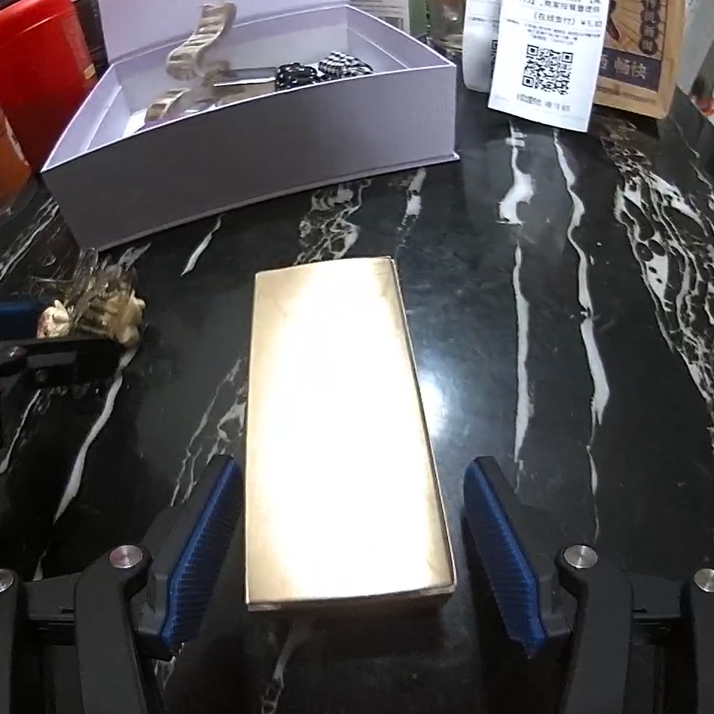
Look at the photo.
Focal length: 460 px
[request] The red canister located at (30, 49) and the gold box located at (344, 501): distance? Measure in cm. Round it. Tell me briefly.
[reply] I get 38 centimeters.
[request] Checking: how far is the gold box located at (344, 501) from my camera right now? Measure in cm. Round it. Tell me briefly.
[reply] Somewhere near 10 centimeters.
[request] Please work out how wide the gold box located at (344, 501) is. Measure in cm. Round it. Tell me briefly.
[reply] Somewhere near 4 centimeters.
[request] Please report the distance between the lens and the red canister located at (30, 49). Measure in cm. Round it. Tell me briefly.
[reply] The camera is 24 centimeters from the red canister located at (30, 49).
